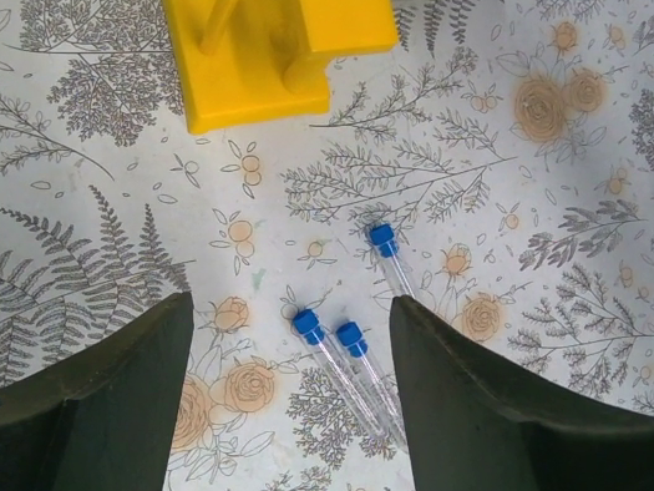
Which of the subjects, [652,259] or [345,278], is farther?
[652,259]

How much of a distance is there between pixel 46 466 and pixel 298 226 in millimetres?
235

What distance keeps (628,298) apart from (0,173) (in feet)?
1.279

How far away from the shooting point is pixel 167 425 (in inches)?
4.88

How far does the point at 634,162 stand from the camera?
0.381m

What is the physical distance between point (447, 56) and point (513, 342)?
182 mm

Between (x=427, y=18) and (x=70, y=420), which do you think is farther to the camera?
(x=427, y=18)

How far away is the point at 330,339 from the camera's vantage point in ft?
0.975

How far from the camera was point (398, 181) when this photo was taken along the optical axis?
1.040ft

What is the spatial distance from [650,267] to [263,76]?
0.299 metres

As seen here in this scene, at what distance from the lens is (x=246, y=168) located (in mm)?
286

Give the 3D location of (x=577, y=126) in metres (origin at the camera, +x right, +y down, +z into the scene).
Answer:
(0.167, -0.080, 0.365)

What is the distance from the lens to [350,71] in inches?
12.16

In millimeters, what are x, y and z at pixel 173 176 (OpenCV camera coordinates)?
(-79, -36, 273)

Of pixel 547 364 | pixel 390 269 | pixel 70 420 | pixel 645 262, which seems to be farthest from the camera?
pixel 645 262

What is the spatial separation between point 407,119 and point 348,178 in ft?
0.177

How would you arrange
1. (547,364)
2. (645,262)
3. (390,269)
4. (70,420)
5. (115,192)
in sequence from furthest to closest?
(645,262)
(547,364)
(390,269)
(115,192)
(70,420)

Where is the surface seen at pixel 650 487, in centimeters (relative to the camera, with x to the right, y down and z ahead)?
(2.9, 2.2, 4.9)

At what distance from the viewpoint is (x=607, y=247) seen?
370 mm

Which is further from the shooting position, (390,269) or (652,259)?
(652,259)

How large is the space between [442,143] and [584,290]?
14.0 cm

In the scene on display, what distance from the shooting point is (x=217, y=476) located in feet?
0.905

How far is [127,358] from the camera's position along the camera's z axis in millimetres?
95
